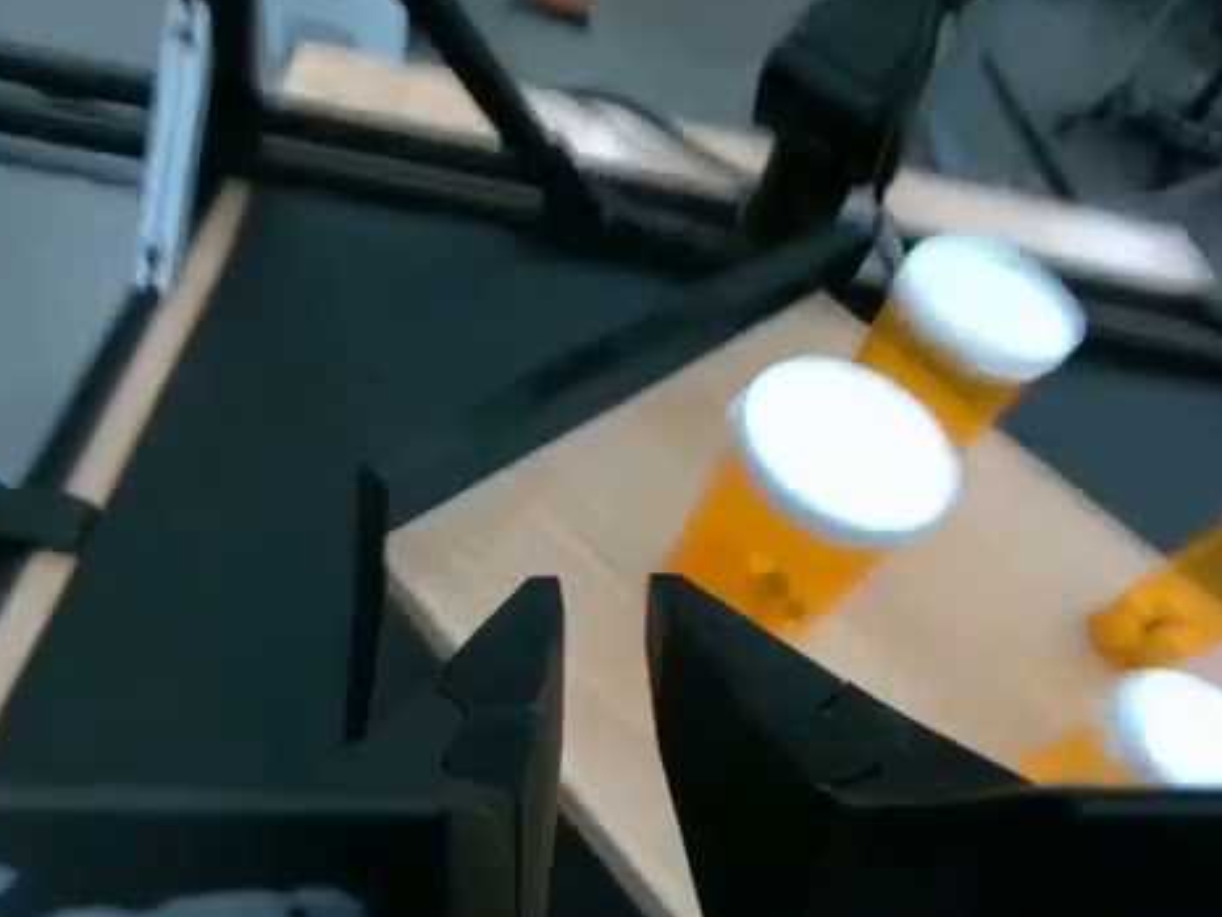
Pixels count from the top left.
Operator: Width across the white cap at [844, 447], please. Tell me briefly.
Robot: Maybe 4.5 centimeters.
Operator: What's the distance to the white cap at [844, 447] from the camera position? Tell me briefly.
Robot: That's 17.1 centimeters.
